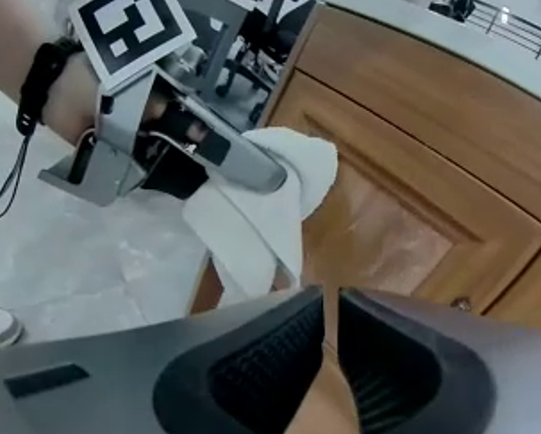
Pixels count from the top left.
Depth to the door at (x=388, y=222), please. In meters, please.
0.227

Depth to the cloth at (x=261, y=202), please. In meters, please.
0.222

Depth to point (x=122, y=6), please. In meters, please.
0.130

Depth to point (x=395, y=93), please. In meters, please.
0.196

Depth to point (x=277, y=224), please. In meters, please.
0.226

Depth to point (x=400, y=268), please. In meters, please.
0.227

